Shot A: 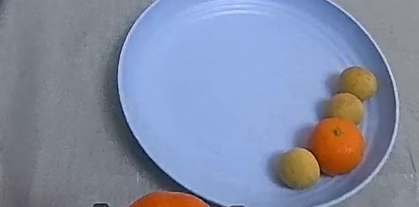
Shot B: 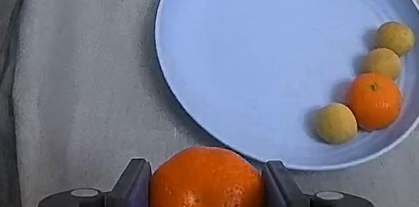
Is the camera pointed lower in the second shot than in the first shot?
Yes.
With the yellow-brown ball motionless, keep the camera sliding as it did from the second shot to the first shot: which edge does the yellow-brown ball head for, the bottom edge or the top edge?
The bottom edge.
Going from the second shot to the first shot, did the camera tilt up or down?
Up.
